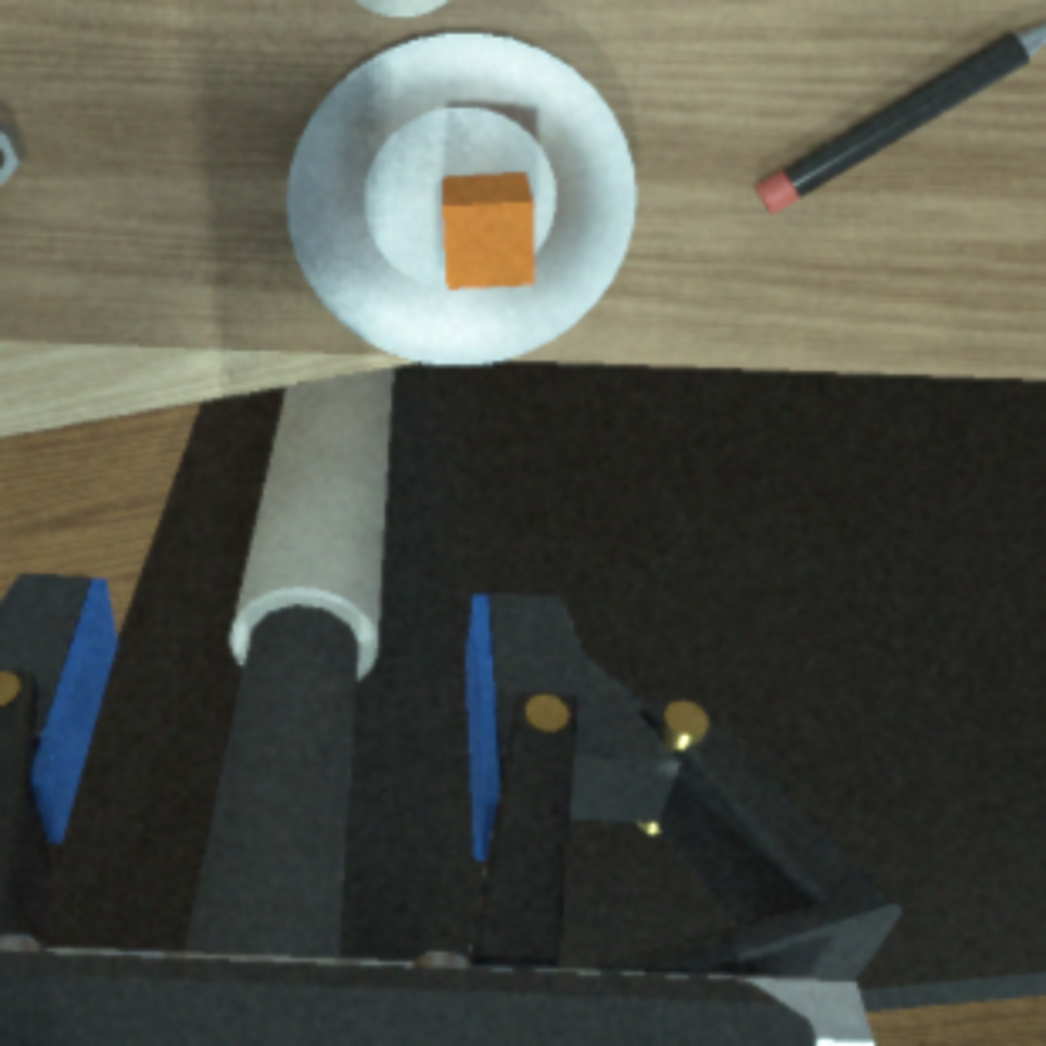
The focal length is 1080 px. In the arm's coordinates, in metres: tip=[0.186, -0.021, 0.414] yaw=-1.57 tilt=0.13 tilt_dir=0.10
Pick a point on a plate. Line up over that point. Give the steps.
Plate: at (396, 183)
Spot straight below the gripper: (389, 2)
Offset right in the image ≈ 0.007 m
Offset up in the image ≈ -0.084 m
Image right, in the arm's axes = (cos(yaw), sin(yaw)) = (cos(-1.57), sin(-1.57)) = (0.001, -1.000)
Image up, in the arm's axes = (-sin(yaw), cos(yaw)) = (1.000, 0.001)
Move = offset right · image right + offset up · image up = 0.007 · (0.001, -1.000) + (-0.084) · (1.000, 0.001) = (-0.084, -0.007) m
Target = tip + move = (0.186, -0.021) + (-0.084, -0.007) = (0.102, -0.028) m
Distance to move = √((-0.084)² + (-0.007)²) = 0.084 m
Lined up before the move (within 0.02 m)? 0.084 ≥ 0.02, so no
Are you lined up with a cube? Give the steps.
Cube: at (487, 231)
Spot straight below the gripper: (389, 2)
Offset right in the image ≈ 0.050 m
Offset up in the image ≈ -0.089 m
Image right, in the arm's axes = (cos(yaw), sin(yaw)) = (cos(-1.57), sin(-1.57)) = (0.001, -1.000)
Image up, in the arm's axes = (-sin(yaw), cos(yaw)) = (1.000, 0.001)
Move = offset right · image right + offset up · image up = 0.050 · (0.001, -1.000) + (-0.089) · (1.000, 0.001) = (-0.089, -0.050) m
Target = tip + move = (0.186, -0.021) + (-0.089, -0.050) = (0.097, -0.071) m
Distance to move = √((-0.089)² + (-0.050)²) = 0.102 m
Lined up (within 0.02 m)? 0.102 ≥ 0.02, so no
